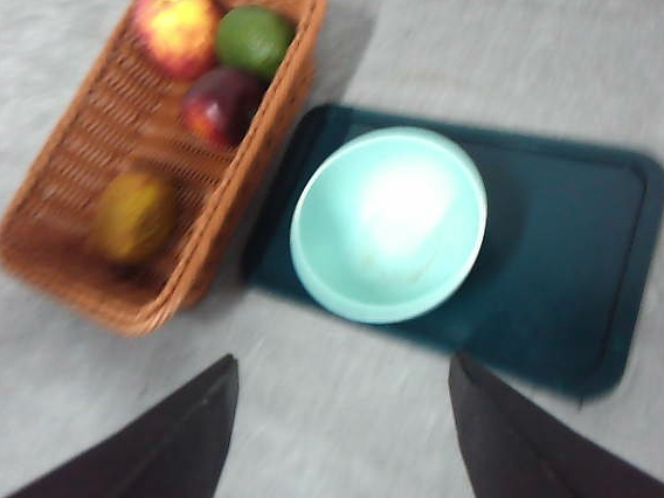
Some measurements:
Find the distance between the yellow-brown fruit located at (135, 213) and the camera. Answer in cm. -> 39.5cm
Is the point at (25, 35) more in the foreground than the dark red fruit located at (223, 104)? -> no
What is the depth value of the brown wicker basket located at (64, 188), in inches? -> 17.9in
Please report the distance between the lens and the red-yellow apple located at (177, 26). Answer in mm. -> 432mm
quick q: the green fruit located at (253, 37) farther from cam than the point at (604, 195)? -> yes
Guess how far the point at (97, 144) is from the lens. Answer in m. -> 0.464m
